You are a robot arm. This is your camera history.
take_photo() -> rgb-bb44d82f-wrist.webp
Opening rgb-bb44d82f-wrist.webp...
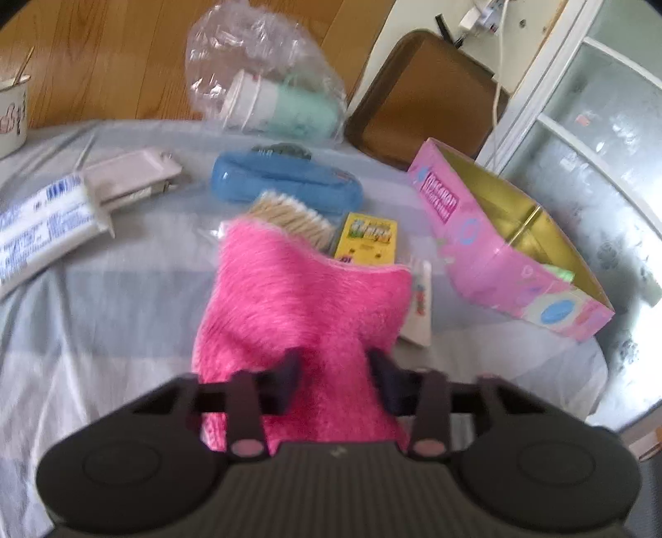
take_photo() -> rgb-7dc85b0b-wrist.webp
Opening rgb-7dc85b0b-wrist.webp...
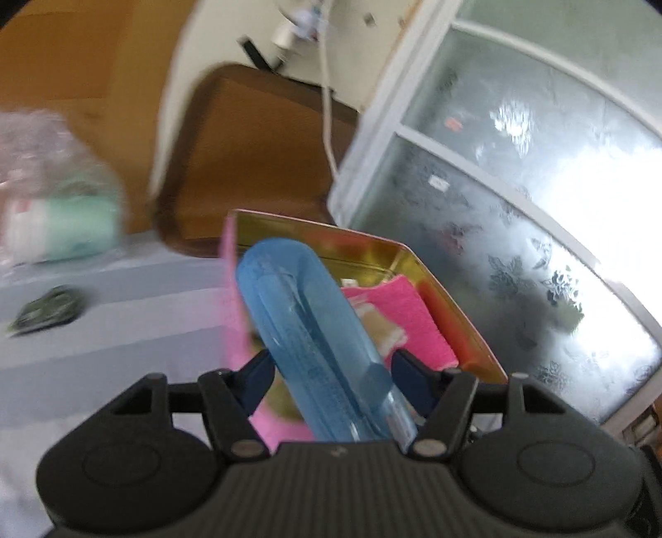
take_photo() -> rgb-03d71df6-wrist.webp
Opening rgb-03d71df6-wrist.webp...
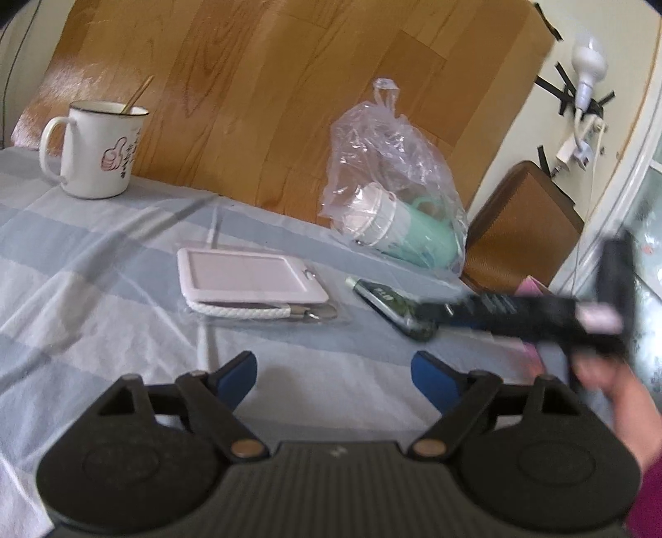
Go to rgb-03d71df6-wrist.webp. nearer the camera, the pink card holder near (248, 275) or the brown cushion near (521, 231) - The pink card holder.
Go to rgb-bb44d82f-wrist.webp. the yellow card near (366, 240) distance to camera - 241 mm.
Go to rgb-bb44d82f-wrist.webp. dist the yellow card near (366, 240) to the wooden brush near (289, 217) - 63 mm.
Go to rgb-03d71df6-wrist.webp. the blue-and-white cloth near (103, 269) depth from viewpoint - 156 mm.
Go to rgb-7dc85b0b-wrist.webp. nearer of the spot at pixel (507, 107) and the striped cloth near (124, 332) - The striped cloth near (124, 332).
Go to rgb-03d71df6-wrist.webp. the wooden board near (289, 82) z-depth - 336 mm.
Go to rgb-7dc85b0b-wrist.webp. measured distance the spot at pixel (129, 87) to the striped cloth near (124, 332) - 305 mm.
